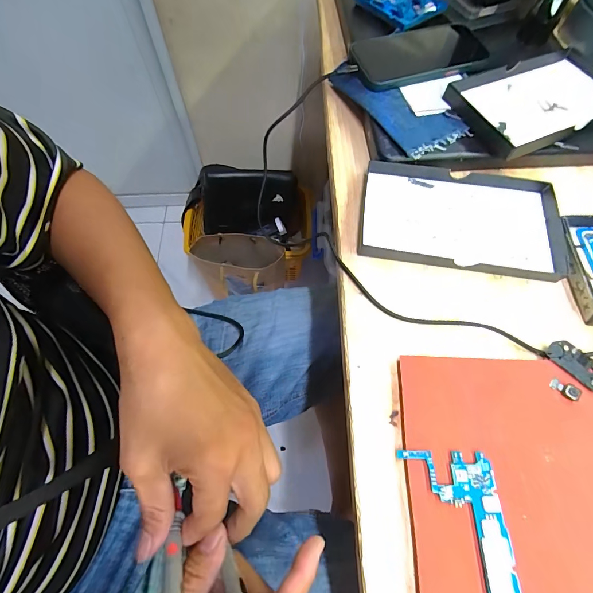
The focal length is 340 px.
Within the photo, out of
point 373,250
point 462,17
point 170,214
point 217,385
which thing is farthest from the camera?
point 170,214

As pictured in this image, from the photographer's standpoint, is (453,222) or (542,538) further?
(453,222)

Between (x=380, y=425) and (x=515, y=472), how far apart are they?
0.090 m

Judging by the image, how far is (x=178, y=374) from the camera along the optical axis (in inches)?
7.76

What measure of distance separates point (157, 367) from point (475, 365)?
22.5cm

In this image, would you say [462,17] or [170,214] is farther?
[170,214]

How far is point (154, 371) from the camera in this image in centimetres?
19.4

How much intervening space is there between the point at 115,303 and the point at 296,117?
27.63 inches

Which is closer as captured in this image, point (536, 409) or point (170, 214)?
point (536, 409)

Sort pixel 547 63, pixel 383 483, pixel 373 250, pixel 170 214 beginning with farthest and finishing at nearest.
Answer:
pixel 170 214, pixel 547 63, pixel 373 250, pixel 383 483

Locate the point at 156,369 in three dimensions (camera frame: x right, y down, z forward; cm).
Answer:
(-8.1, 4.2, 19.5)

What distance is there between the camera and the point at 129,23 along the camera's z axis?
0.809 metres

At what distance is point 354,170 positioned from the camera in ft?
1.161

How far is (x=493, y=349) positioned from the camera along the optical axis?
0.262 meters

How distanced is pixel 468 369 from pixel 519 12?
45.6cm

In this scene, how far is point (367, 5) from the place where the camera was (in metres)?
0.448

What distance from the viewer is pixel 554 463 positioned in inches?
9.04

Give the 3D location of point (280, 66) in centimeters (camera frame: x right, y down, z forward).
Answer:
(-3.3, -48.4, 71.4)

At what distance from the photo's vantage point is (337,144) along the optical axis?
37.6cm

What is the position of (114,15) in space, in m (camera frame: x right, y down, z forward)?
(-0.435, -0.674, 0.810)

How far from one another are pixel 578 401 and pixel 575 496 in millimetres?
64

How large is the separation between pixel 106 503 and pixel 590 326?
463 millimetres

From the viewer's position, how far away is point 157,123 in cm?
103.0
